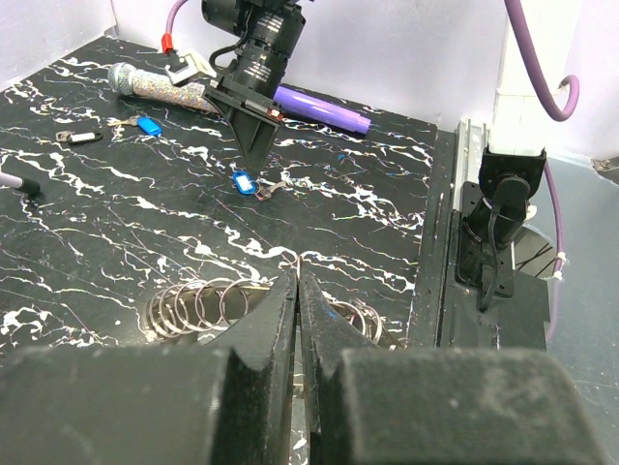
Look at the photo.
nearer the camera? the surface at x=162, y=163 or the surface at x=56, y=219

The surface at x=56, y=219.

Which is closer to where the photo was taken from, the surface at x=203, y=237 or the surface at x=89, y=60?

The surface at x=203, y=237.

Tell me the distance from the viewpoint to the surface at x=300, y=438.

13.1 inches.

